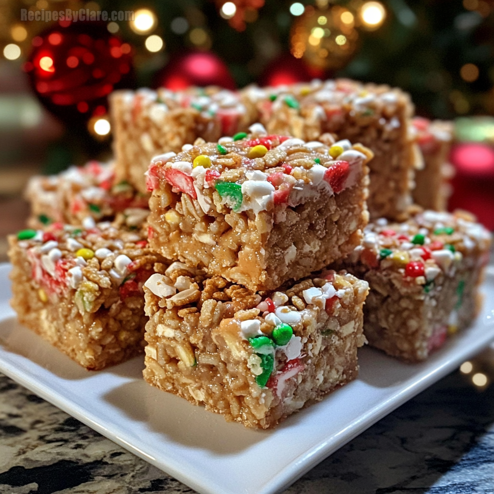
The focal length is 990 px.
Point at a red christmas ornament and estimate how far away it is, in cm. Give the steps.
Pixel: (78, 69)
Edge pixels: (31, 84), (130, 50)
Apparent size = √((130 − 31)² + (84 − 50)²) = 105 px
Real size ≈ 7.9 cm
Depth = focal length × real size ÷ apparent size = 990 × 7.9 ÷ 105 = 74.5 cm
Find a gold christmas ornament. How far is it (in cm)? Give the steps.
Pixel: (324, 36)
Edge pixels: (290, 39), (357, 34)
Apparent size = √((357 − 290)² + (39 − 34)²) = 67 px
Real size ≈ 5.3 cm
Depth = focal length × real size ÷ apparent size = 990 × 5.3 ÷ 67 = 78.3 cm
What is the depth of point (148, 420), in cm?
53.0
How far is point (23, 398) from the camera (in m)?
0.584
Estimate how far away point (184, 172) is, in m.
0.535
